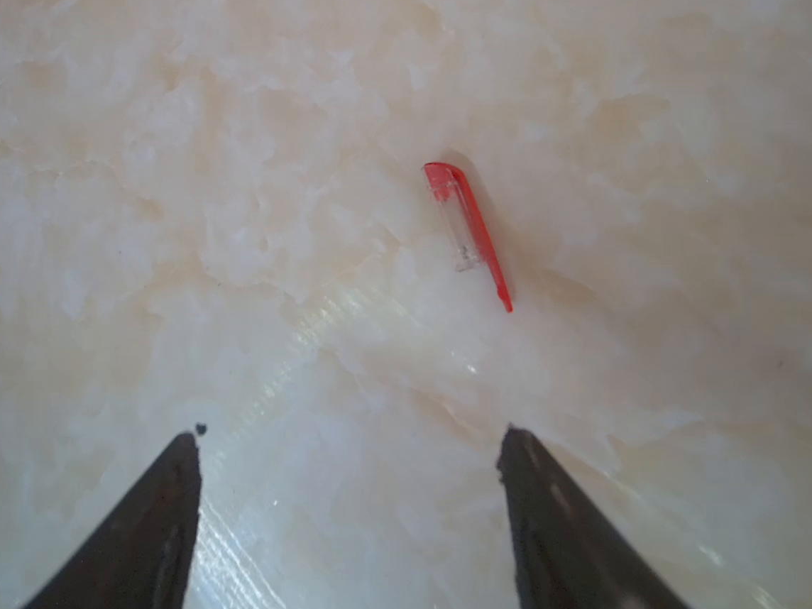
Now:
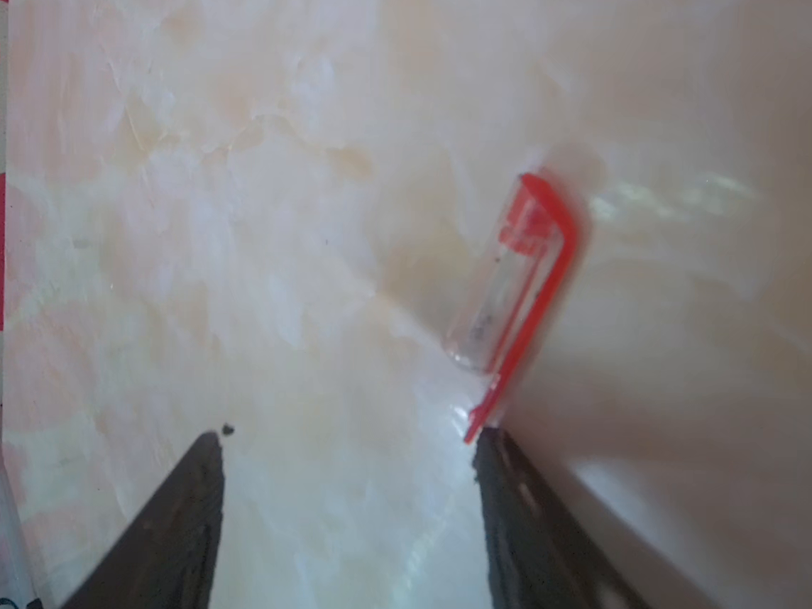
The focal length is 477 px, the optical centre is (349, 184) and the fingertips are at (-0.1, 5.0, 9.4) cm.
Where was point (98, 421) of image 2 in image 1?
out of view
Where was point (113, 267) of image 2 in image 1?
out of view
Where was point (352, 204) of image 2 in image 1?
[144, 233]
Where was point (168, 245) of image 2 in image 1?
out of view
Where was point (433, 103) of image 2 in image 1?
[205, 192]
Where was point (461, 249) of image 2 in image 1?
[198, 268]
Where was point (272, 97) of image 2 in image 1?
[107, 153]
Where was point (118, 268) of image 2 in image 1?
out of view
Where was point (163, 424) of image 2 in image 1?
out of view
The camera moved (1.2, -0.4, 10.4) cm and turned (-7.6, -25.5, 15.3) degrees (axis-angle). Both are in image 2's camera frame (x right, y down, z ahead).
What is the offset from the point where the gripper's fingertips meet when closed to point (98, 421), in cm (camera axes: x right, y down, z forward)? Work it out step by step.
Same point in image 1: out of view, so can't triangulate
Depth by eye ≈ 28.1 cm
Right of the camera ≈ -14.9 cm
Down from the camera ≈ 13.1 cm
Offset = (right, down, depth) - fingertips = (-14.9, 13.1, 28.1) - (-0.1, 5.0, 9.4) = (-14.8, 8.1, 18.7) cm
Would the fingertips close on that exact spot? no
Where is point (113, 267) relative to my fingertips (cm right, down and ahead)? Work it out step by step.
Same point in image 1: out of view, so can't triangulate
Depth by eye ≈ 24.7 cm
Right of the camera ≈ -12.2 cm
Down from the camera ≈ 4.0 cm
Offset = (right, down, depth) - fingertips = (-12.2, 4.0, 24.7) - (-0.1, 5.0, 9.4) = (-12.1, -1.0, 15.3) cm
Would the fingertips close on that exact spot? no
